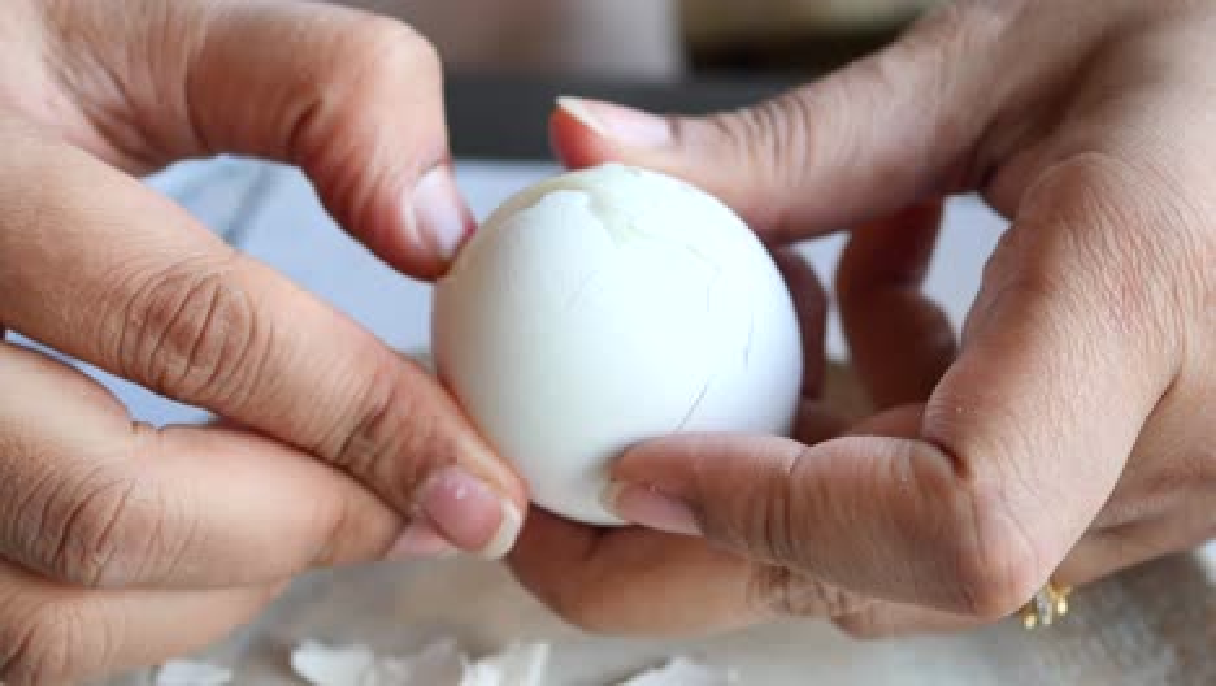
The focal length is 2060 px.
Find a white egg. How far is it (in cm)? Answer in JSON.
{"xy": [614, 328], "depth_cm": 24.8}
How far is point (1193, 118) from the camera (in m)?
0.26
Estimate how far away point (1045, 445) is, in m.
0.23
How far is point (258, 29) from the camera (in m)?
0.28
